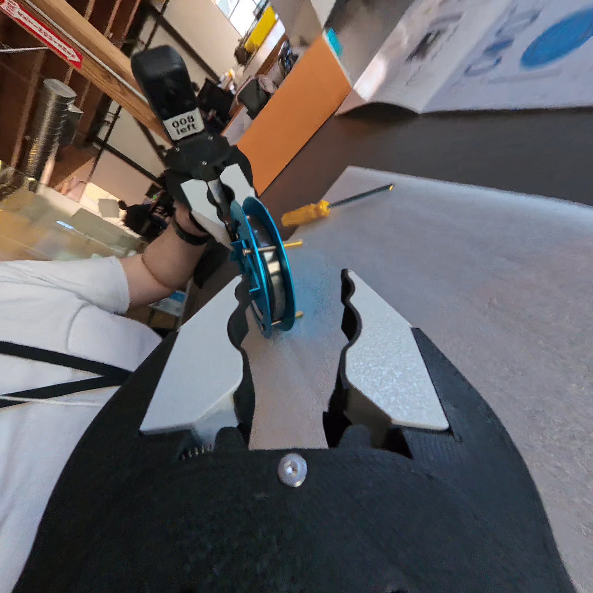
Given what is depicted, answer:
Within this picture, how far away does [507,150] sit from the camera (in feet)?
0.529

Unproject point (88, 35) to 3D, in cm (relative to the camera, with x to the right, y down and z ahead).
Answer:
(-155.2, -194.7, 185.9)

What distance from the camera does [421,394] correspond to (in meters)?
0.069

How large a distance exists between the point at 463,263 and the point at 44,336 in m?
0.455

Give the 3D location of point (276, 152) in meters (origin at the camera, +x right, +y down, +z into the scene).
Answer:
(-0.035, -0.251, 0.434)

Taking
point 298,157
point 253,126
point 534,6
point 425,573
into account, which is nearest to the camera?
point 425,573

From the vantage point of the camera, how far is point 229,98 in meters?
2.868

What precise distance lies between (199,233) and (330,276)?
0.256m

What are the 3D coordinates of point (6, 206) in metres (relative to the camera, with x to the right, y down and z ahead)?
(-2.732, -0.849, 2.347)

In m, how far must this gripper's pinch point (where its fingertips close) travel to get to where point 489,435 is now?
0.115

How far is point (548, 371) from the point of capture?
0.338 ft

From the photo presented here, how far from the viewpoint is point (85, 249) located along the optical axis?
102.85 inches

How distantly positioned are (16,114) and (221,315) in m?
6.963

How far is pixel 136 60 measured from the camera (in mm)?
209

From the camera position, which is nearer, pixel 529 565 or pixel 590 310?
pixel 529 565

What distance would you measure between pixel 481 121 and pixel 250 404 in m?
0.250

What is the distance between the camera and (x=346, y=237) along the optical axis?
0.772ft

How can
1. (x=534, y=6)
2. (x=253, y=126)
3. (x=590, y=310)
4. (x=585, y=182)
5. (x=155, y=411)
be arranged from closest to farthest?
(x=155, y=411) < (x=590, y=310) < (x=585, y=182) < (x=534, y=6) < (x=253, y=126)

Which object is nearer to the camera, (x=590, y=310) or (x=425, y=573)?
(x=425, y=573)

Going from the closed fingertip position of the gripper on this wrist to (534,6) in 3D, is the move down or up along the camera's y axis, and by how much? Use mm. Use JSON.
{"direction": "up", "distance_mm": 213}

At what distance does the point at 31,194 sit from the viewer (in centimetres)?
254.8

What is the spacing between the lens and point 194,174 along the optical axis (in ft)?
0.900

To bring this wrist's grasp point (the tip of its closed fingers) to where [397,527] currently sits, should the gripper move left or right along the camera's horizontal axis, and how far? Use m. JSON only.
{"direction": "right", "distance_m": 0.019}

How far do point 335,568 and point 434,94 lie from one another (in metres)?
0.334

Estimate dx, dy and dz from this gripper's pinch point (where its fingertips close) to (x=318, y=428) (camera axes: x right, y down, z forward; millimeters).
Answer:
(16, 102, 13)

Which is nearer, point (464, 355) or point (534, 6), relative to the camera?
point (464, 355)

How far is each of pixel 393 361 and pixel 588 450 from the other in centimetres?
8.2
